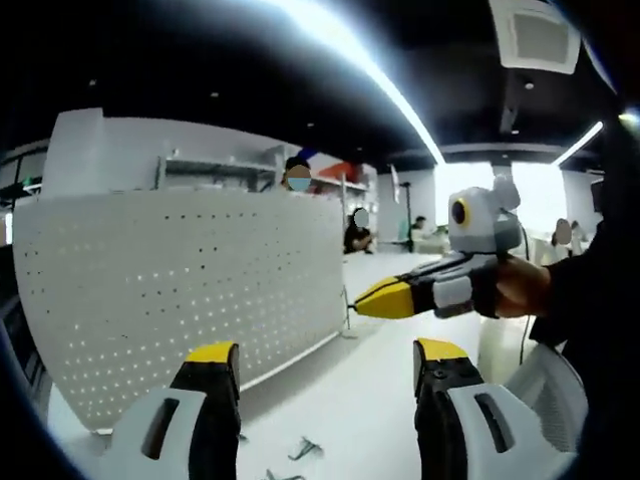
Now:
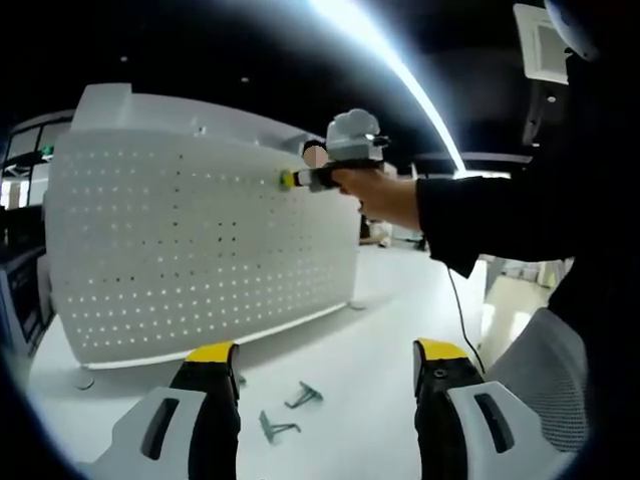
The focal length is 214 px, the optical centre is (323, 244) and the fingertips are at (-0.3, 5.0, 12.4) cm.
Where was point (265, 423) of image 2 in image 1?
[271, 478]
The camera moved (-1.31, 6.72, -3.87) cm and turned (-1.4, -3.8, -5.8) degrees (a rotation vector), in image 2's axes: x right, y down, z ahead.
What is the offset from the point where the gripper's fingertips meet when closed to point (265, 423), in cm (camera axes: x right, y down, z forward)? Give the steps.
Match in image 1: (271, 478)
Lens distortion: too large to triangulate
Depth: about 17.7 cm
Right of the camera: about -6.7 cm
Down from the camera: about 20.8 cm
Offset = (right, down, depth) - fingertips = (-6.7, 20.8, 17.7) - (-0.3, 5.0, 12.4) = (-6.4, 15.8, 5.3) cm
If I closed now, would that point be between the fingertips? no
